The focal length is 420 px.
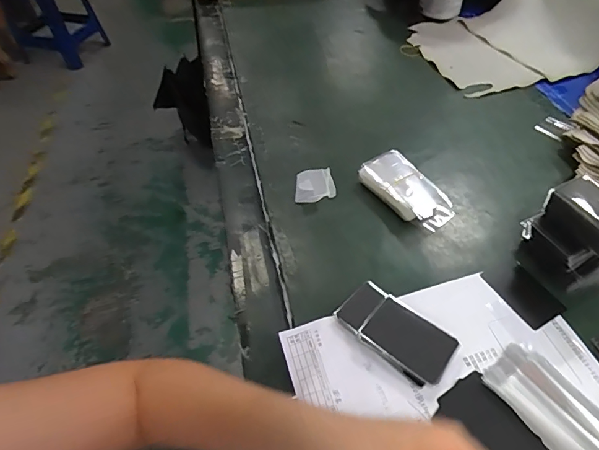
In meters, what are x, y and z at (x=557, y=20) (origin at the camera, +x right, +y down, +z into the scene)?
(0.557, -0.441, 0.865)

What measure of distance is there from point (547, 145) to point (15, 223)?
1.76 m

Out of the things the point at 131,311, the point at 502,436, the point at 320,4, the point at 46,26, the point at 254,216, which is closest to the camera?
the point at 502,436

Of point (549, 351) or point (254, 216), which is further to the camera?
point (254, 216)

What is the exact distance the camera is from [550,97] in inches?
28.25

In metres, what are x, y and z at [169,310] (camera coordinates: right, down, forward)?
(-0.402, 0.267, 1.369)

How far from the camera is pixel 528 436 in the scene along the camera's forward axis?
0.36m

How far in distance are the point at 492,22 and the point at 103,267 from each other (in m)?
1.38

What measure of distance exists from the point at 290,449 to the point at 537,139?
59.2cm

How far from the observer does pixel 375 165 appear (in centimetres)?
57.5

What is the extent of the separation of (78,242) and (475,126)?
4.650ft

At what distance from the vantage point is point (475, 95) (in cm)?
73.7

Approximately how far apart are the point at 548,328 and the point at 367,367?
201 mm

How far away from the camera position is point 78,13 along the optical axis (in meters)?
2.44

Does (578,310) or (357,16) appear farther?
(357,16)

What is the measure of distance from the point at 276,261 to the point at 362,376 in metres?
0.18

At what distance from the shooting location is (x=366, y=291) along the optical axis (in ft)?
1.49

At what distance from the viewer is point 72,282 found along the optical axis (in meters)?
1.46

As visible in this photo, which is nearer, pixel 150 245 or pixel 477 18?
pixel 477 18

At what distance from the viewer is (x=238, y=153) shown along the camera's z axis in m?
0.66

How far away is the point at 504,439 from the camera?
1.184 ft

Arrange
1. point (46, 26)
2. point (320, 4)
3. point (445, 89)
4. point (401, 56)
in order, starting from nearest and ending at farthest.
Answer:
point (445, 89) < point (401, 56) < point (320, 4) < point (46, 26)

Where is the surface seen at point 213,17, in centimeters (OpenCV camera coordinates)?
(-20.3, -49.9, 104.0)
